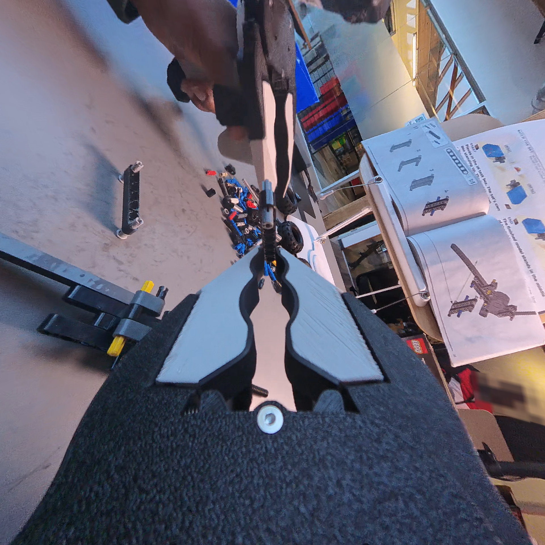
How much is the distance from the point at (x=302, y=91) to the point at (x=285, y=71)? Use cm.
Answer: 54.6
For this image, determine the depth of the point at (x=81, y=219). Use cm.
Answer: 14.4
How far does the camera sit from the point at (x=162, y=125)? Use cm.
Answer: 23.4
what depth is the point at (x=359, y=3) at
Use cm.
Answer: 15.6
